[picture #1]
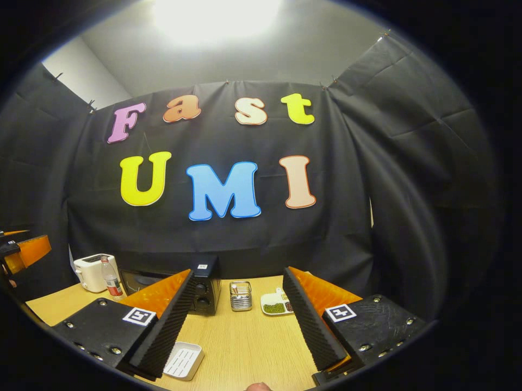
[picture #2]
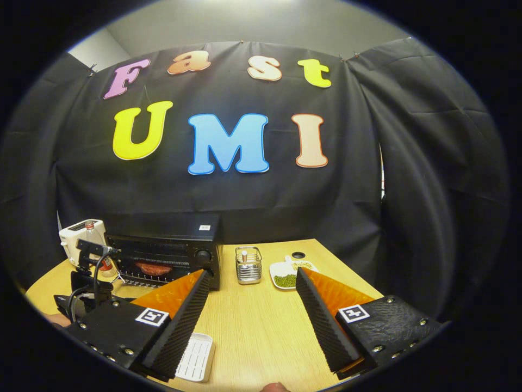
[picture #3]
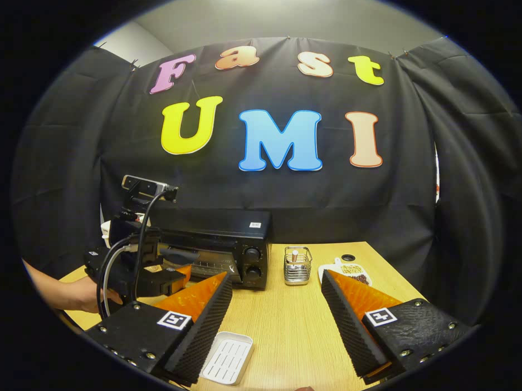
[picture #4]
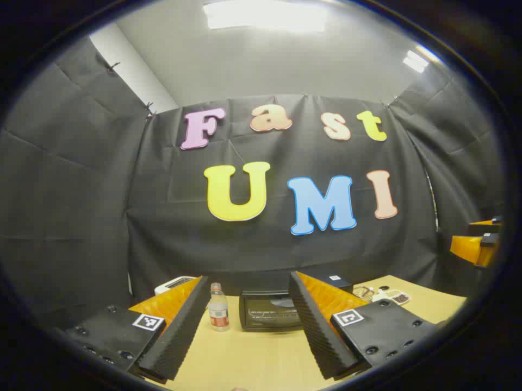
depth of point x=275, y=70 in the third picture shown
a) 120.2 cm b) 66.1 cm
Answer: b)
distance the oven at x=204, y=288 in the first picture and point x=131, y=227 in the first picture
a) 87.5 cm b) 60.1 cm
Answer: b)
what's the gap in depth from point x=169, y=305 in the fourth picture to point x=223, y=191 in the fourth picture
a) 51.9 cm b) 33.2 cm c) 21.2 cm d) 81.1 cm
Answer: d)
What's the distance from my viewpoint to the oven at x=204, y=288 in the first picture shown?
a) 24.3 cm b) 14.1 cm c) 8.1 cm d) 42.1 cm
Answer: d)
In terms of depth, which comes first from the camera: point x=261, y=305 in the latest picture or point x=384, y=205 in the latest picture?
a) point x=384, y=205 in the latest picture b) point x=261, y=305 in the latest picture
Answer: b)
